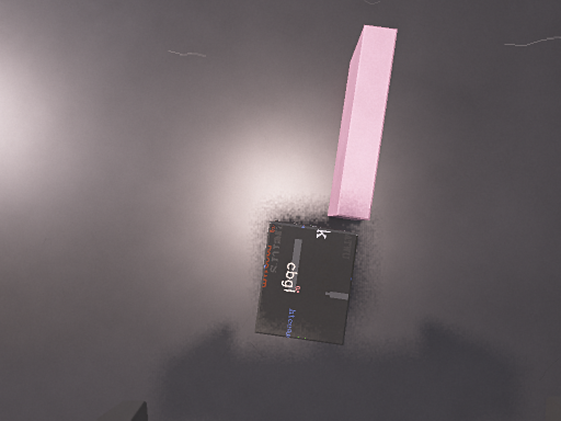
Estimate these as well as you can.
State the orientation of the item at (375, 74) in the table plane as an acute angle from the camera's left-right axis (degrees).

82

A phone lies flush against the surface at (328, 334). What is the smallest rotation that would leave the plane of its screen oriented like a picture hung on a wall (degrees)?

90

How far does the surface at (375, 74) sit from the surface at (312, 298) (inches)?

4.7

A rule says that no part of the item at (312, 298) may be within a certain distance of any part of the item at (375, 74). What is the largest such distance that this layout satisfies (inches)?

0.3

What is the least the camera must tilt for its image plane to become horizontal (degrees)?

2

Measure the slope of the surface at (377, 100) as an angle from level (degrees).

0

